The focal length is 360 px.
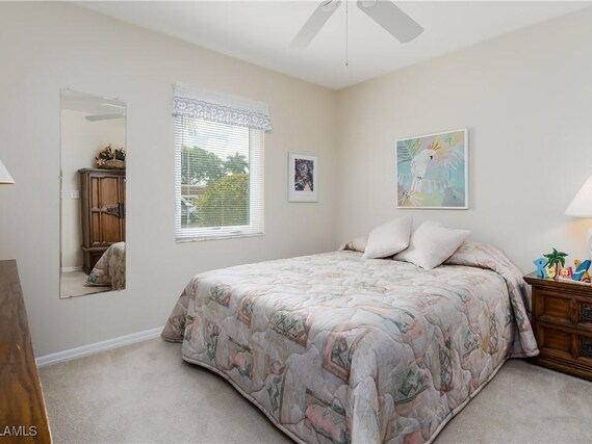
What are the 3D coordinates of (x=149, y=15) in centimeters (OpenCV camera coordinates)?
(-113, -160, 276)

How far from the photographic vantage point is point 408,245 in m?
3.10

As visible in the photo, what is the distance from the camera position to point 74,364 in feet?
8.38

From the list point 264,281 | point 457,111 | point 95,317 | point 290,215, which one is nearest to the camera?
point 264,281

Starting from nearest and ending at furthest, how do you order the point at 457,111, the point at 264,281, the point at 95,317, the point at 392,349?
the point at 392,349
the point at 264,281
the point at 95,317
the point at 457,111

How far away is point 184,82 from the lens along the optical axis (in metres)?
3.19

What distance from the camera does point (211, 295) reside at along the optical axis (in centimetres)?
232

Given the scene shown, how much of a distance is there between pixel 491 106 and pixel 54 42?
3497 mm

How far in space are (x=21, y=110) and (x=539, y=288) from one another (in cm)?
377

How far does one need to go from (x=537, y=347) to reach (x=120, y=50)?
3811 mm

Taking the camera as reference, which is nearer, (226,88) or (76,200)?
(76,200)

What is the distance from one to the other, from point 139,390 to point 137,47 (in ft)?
8.50

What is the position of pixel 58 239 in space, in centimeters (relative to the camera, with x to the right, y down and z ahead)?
(-172, 13, 259)

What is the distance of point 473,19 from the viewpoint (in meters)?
2.79

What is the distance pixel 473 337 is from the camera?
205 centimetres

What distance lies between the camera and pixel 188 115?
3201mm

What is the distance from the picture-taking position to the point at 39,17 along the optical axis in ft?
8.15

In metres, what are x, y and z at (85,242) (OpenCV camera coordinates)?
(-1.59, 0.16, 2.72)

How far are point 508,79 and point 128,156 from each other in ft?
10.6

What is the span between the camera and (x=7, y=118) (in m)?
2.38

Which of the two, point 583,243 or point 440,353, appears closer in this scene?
point 440,353

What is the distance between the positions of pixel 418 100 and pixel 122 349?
356cm

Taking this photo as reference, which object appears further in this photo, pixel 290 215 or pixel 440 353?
pixel 290 215
